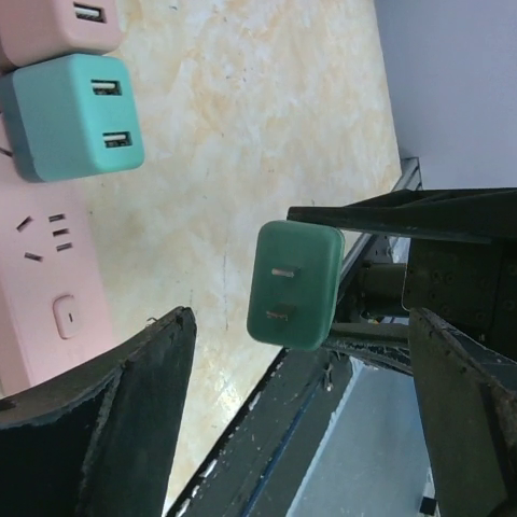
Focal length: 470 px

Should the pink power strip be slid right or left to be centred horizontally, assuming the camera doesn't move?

Right

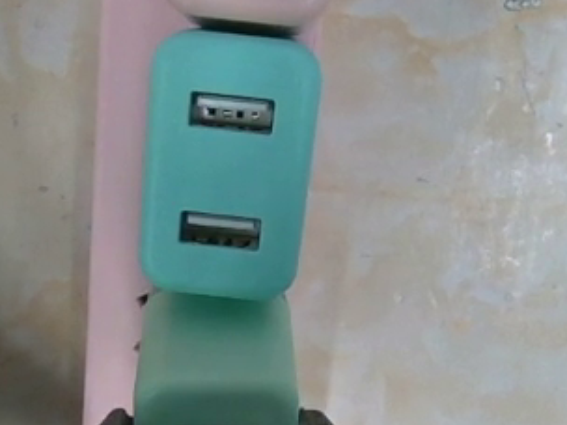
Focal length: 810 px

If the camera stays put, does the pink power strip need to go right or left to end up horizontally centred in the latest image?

Right

